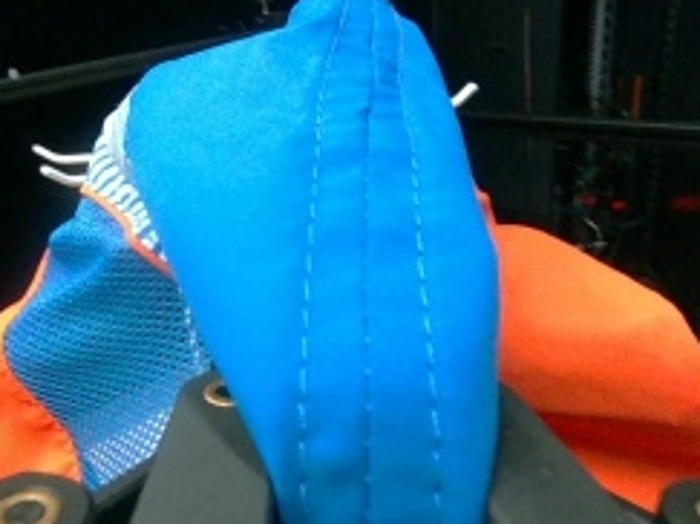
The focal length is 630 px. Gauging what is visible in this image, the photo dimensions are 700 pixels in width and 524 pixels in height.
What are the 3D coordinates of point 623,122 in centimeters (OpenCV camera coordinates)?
(46.2, -24.0, 116.3)

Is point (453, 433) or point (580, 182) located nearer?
point (453, 433)

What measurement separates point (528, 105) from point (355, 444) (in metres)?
1.66

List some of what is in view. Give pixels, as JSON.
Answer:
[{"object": "blue fabric", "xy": [361, 280]}]

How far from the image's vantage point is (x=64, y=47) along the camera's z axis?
1.39 metres

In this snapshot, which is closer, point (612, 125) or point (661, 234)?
point (612, 125)

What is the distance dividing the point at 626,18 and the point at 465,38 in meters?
0.57

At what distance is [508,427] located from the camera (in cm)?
8.1

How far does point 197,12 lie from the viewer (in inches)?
62.92

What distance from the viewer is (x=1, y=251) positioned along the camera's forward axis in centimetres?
138.3

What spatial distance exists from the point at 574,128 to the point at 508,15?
510 millimetres

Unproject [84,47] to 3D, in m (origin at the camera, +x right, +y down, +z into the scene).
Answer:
(-0.634, -0.517, 1.424)

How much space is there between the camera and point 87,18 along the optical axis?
1415 millimetres

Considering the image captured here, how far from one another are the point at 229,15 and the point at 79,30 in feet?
1.37

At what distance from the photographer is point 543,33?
1.54 meters

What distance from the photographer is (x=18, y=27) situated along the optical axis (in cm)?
131.4

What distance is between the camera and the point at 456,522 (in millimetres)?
66

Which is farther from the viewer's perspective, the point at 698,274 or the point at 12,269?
the point at 698,274
